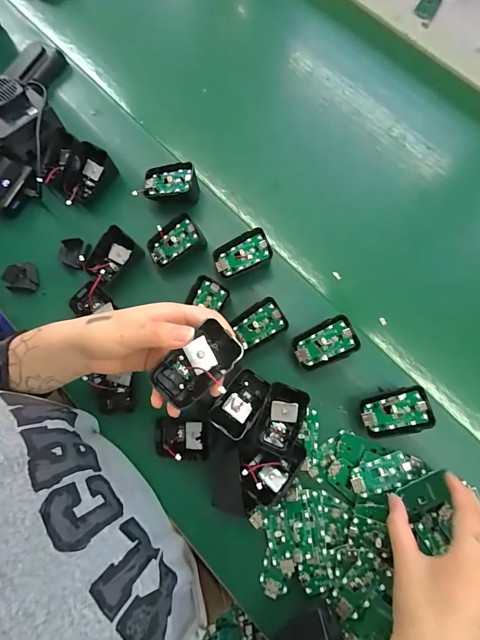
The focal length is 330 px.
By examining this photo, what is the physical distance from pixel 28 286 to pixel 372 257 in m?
0.928

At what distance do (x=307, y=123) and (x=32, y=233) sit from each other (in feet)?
3.375

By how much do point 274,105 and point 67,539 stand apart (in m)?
1.295

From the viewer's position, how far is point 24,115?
42.7 centimetres

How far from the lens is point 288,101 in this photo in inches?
41.66

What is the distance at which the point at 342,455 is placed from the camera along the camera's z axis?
0.357 meters

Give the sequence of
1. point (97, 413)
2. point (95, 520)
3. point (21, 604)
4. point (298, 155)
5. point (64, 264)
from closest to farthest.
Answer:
point (21, 604) < point (95, 520) < point (97, 413) < point (64, 264) < point (298, 155)

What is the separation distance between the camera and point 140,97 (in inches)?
49.75

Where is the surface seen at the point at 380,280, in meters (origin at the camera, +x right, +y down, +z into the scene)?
(0.451, -0.128, 1.003)

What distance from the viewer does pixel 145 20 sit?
3.279 ft

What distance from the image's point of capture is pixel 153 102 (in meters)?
1.284

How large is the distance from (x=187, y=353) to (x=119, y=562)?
144mm

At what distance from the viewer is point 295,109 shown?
3.533 ft

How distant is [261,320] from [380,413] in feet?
0.533

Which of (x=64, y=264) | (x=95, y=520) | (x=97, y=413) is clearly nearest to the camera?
(x=95, y=520)

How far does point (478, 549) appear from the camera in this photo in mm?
252

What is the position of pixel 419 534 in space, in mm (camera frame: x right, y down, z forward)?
(184, 216, 328)

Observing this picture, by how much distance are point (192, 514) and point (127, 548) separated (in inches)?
7.13

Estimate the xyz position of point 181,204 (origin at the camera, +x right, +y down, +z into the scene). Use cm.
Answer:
(-7.6, -15.6, 44.4)

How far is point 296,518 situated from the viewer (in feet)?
1.141

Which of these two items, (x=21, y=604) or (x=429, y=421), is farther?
(x=429, y=421)

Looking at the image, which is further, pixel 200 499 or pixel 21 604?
pixel 200 499

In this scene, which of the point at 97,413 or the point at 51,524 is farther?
the point at 97,413
